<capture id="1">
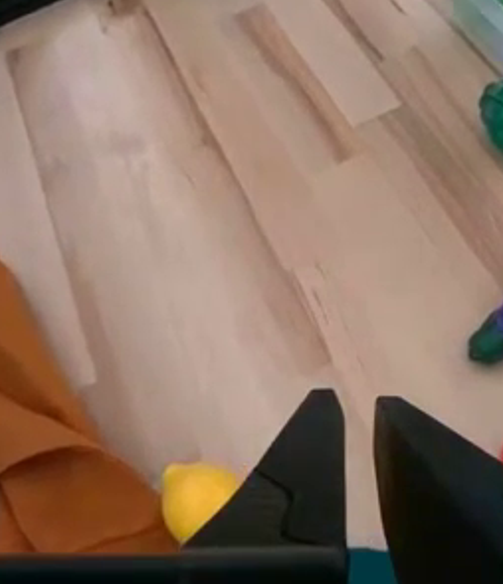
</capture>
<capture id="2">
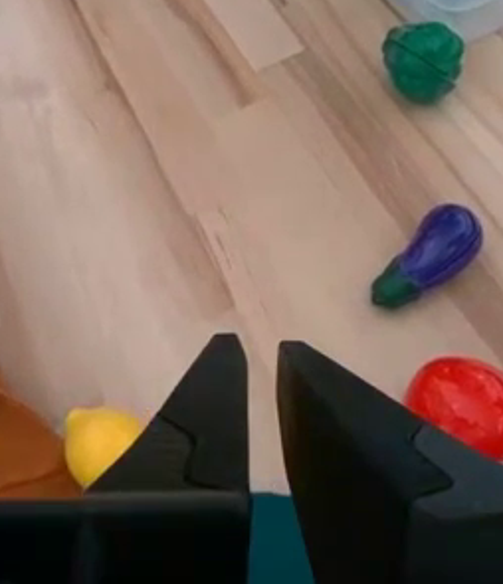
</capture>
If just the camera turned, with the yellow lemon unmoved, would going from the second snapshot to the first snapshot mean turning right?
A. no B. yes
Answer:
A. no
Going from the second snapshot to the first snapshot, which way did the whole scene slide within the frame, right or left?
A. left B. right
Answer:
B. right
